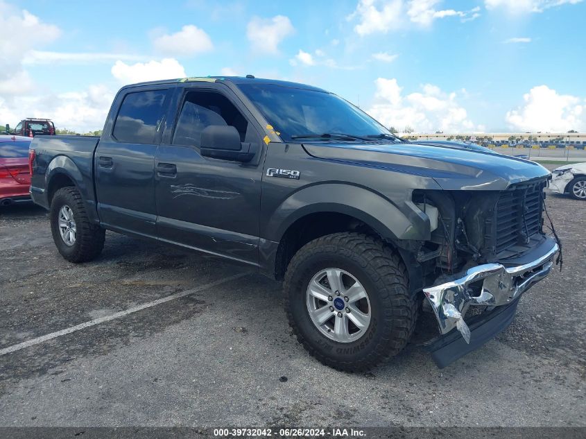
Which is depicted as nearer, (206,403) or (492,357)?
(206,403)

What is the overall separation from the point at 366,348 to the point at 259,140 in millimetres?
1697

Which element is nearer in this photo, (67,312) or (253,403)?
(253,403)

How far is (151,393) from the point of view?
113 inches

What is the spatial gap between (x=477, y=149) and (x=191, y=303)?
290 centimetres

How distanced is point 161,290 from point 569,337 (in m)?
3.66

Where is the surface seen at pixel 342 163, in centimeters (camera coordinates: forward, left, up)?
(313, -33, 38)

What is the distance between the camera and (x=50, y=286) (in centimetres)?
483

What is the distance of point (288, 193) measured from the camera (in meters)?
3.34

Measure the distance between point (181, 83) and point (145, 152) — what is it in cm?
73

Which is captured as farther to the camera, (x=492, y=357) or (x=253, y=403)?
(x=492, y=357)

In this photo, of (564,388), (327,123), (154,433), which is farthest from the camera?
(327,123)

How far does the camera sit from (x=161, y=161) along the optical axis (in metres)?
4.21

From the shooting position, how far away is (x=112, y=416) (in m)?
2.65

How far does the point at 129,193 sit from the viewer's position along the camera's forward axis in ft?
15.1

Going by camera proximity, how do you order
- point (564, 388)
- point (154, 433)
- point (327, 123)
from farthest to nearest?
point (327, 123) > point (564, 388) > point (154, 433)

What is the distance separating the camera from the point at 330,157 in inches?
127

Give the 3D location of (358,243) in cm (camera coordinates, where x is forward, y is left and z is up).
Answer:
(302, -42, -15)

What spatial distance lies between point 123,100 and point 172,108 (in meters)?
1.00

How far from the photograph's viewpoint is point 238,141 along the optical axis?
345cm

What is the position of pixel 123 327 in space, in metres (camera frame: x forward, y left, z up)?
(3.83, 1.39, -0.89)

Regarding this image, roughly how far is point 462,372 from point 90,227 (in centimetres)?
415

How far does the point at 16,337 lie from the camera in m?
3.66
